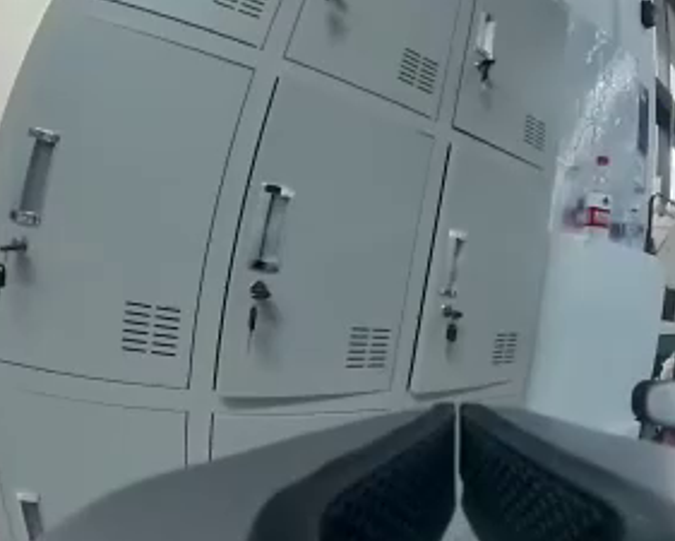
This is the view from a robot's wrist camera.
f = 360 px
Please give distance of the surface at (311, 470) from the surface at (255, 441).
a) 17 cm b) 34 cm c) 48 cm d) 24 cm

c

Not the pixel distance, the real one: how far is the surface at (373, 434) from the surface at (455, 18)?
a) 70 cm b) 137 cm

a

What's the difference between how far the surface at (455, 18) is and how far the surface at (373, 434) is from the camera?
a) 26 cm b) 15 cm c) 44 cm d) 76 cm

c

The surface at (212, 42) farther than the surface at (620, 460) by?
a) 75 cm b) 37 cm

b

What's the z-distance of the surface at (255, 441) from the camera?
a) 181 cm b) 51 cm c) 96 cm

b

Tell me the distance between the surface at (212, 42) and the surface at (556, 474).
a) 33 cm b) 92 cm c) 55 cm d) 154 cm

c

